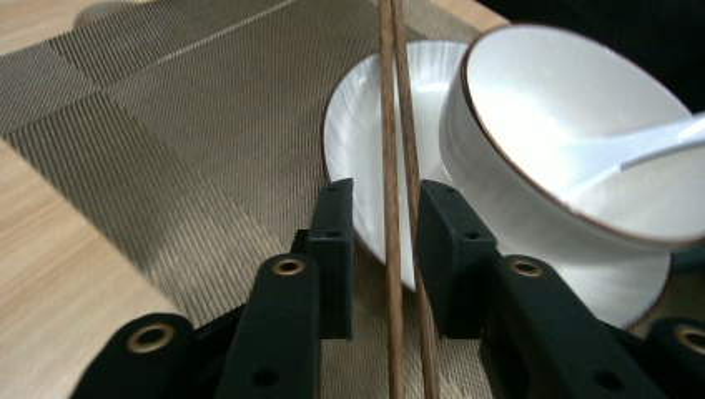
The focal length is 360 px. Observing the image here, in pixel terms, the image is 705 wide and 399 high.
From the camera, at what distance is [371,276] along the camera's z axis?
0.555ft

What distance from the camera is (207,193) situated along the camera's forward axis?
0.18 m

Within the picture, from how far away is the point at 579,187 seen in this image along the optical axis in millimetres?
163

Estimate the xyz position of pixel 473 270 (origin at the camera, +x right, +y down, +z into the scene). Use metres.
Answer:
(0.025, 0.015, 0.075)

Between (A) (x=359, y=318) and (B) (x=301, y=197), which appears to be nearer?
(A) (x=359, y=318)

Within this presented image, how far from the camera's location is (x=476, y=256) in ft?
0.24

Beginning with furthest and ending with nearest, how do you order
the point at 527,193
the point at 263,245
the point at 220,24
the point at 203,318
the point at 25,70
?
1. the point at 220,24
2. the point at 25,70
3. the point at 263,245
4. the point at 203,318
5. the point at 527,193

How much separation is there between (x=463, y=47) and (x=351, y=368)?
7.76 inches

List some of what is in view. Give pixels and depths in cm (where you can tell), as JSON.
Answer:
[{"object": "chopsticks", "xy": [389, 150]}, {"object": "bowl", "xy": [539, 83], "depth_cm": 18.3}]

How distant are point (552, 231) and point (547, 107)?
9.1cm

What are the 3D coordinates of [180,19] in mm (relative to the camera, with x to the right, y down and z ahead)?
(-114, -120, 238)

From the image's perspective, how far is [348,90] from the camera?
0.19 metres

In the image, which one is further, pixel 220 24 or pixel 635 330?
pixel 220 24

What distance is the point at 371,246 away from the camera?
134mm

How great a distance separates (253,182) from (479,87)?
119 mm

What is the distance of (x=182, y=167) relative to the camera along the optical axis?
0.18 metres

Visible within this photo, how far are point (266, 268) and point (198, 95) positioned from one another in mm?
171

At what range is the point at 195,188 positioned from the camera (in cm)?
17.6
